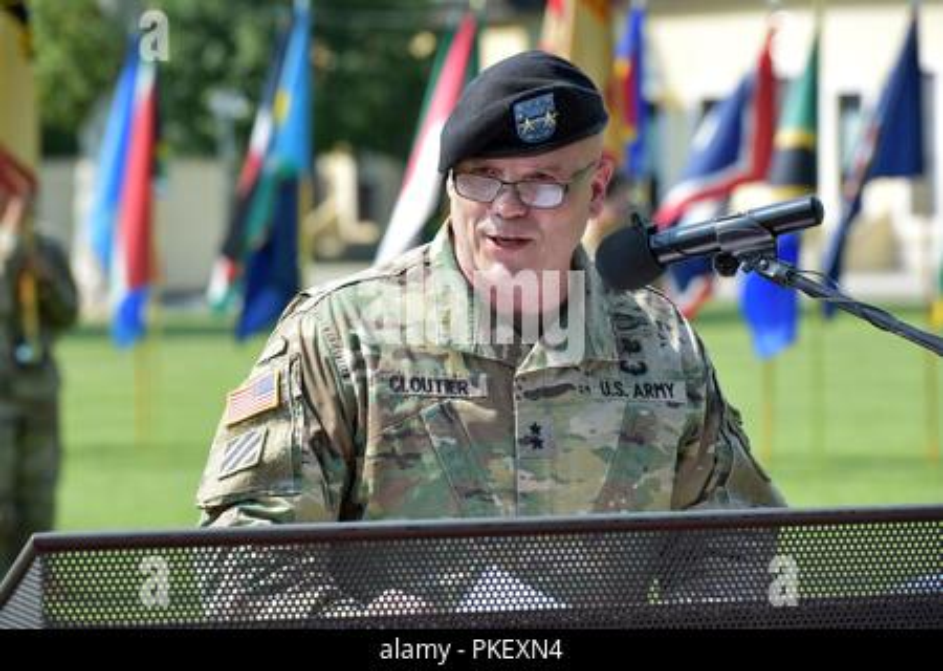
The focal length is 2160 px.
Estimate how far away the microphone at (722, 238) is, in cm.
252.3
